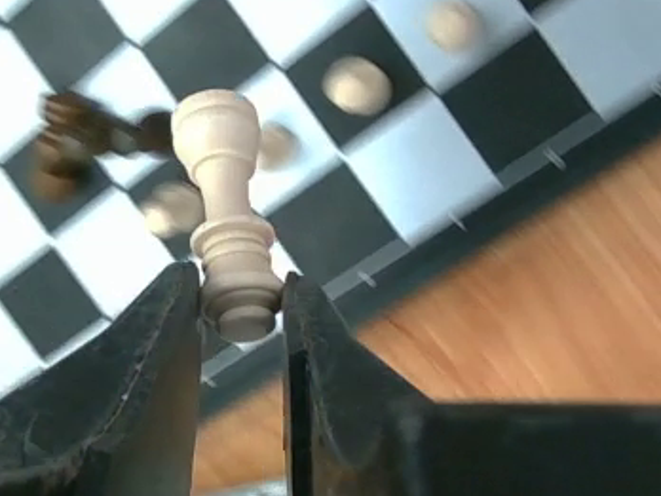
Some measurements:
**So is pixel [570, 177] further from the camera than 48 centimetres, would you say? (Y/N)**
N

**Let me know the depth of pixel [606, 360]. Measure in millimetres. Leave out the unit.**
289

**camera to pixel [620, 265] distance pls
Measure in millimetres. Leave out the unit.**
279

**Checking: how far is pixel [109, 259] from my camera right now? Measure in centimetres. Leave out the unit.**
29.0

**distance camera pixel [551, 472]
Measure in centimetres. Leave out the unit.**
3.4

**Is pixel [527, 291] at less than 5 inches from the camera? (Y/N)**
N

